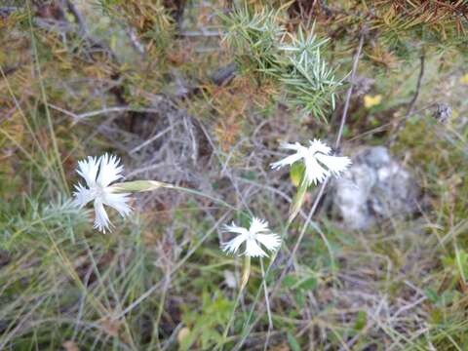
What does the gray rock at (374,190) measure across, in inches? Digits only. 2.4
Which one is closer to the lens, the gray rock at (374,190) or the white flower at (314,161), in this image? white flower
